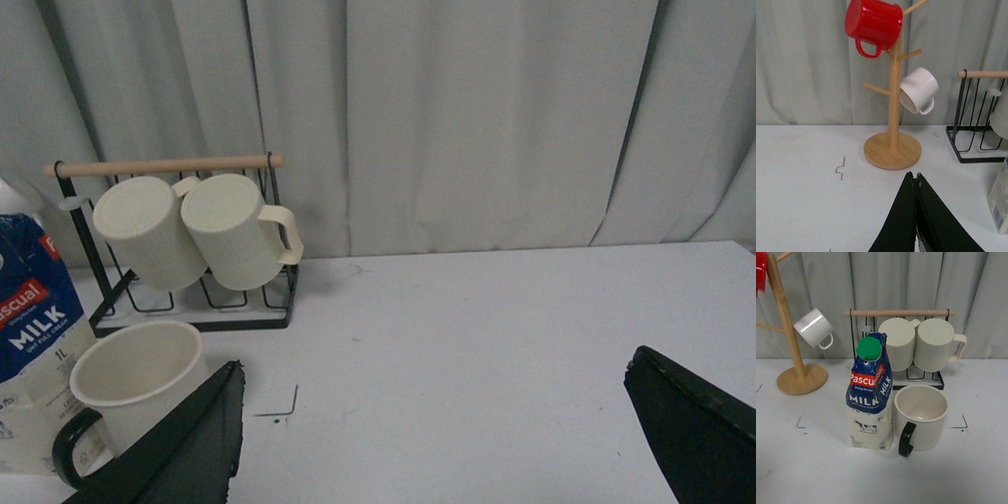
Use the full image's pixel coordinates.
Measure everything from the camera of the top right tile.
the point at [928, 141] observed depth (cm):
57
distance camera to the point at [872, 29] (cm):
36
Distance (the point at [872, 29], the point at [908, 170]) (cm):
27
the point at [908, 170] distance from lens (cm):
49
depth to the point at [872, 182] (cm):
46
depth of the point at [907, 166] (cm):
49
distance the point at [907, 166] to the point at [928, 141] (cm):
11
